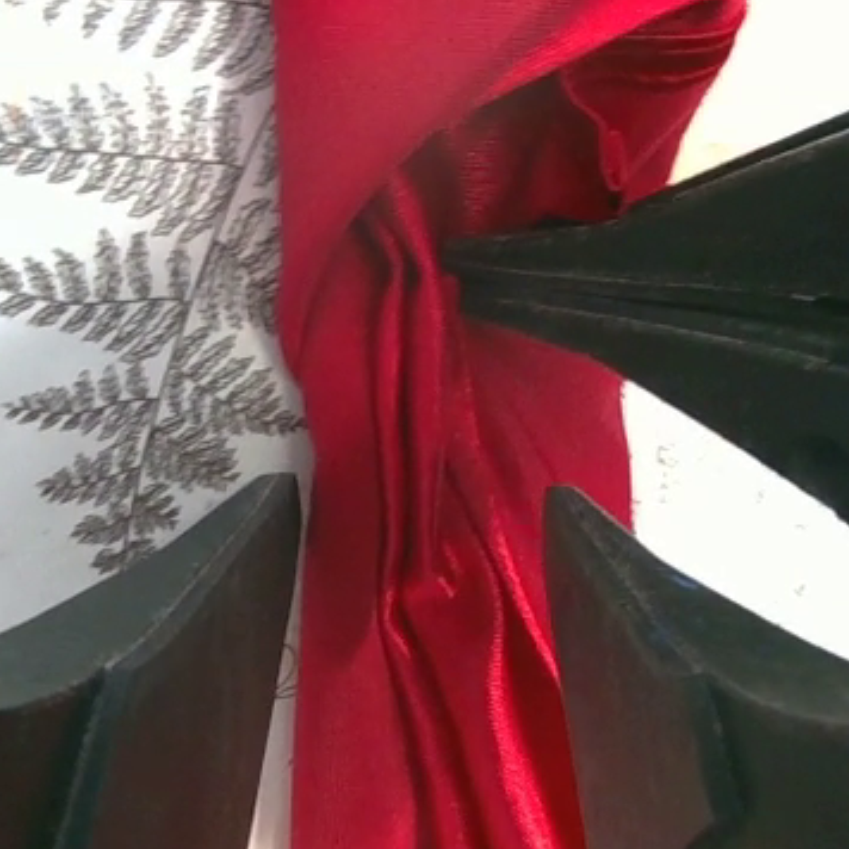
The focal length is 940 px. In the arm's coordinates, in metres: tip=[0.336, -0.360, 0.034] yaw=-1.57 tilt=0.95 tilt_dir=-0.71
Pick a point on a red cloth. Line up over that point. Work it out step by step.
Red cloth: at (509, 3)
Spot straight below the gripper: (409, 493)
Error right in the image ~ 0.002 m
Error up in the image ~ 0.072 m
Image right, in the arm's axes = (cos(yaw), sin(yaw)) = (cos(-1.57), sin(-1.57)) = (0.001, -1.000)
Image up, in the arm's axes = (-sin(yaw), cos(yaw)) = (1.000, 0.001)
Move = error right * image right + error up * image up = 0.002 * (0.001, -1.000) + 0.072 * (1.000, 0.001) = (0.072, -0.002) m
New position = tip + move = (0.336, -0.360) + (0.072, -0.002) = (0.408, -0.362) m
Distance to move = sqrt(0.072**2 + (-0.002)**2) = 0.072 m
Lined up already (within 0.02 m)? 0.072 >= 0.02, so no
